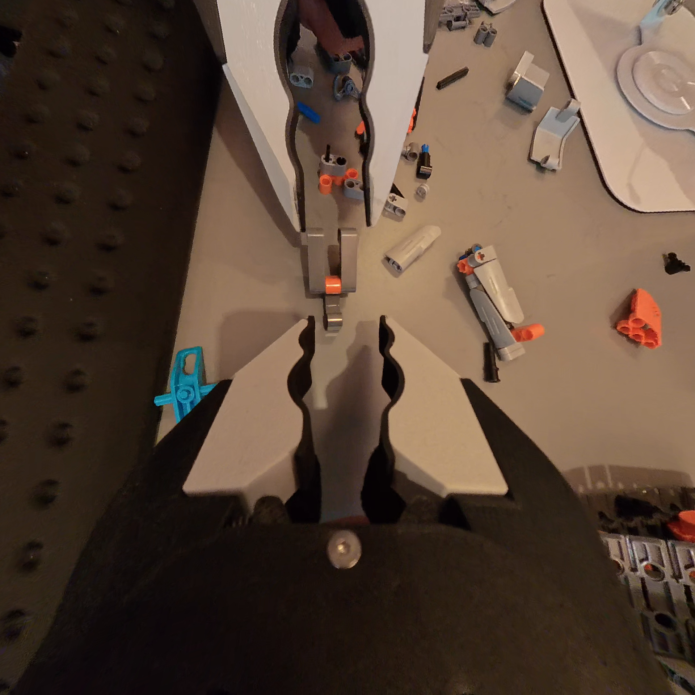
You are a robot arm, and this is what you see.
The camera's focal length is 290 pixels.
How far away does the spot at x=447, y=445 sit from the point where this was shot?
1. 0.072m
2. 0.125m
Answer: 1. 0.072m
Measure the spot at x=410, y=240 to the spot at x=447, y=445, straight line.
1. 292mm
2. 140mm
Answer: 2. 140mm
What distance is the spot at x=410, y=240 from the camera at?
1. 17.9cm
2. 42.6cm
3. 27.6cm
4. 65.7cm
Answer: 1. 17.9cm
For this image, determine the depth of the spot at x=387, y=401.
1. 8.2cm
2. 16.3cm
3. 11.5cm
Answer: 2. 16.3cm
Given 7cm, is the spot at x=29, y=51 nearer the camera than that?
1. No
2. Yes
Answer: 1. No
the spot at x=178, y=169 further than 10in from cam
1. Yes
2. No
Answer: 2. No
